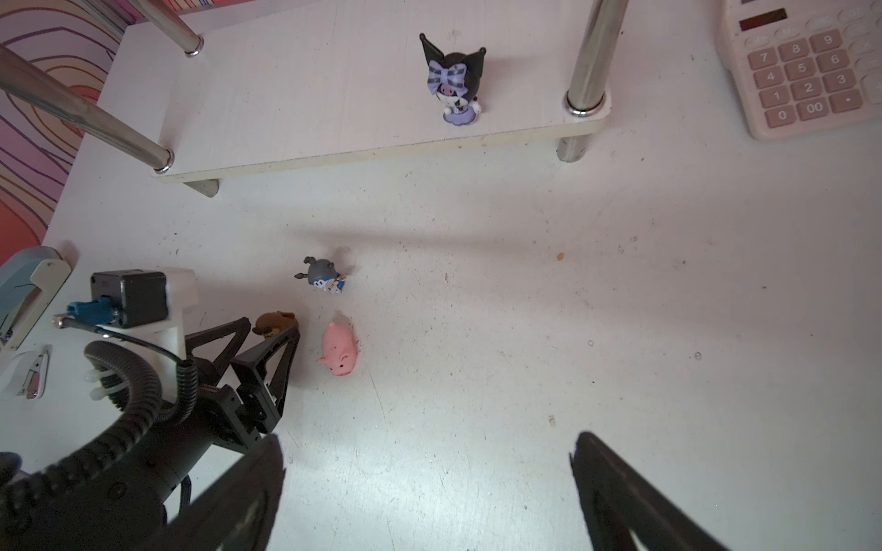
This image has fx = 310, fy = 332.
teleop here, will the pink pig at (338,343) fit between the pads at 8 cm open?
Yes.
